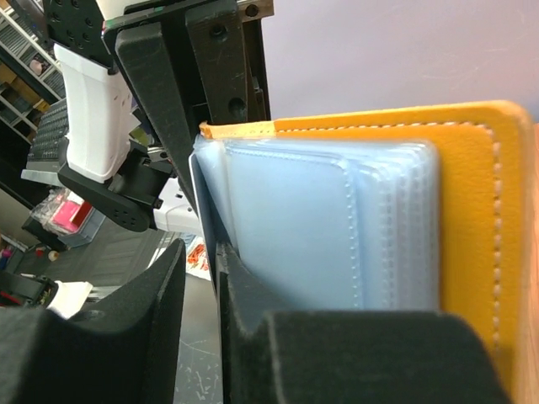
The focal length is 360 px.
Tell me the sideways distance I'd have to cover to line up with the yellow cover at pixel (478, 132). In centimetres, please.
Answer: 6.4 right
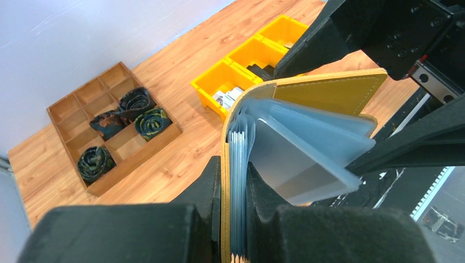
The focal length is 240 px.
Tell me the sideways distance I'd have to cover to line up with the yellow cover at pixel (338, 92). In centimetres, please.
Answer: 5.1 right
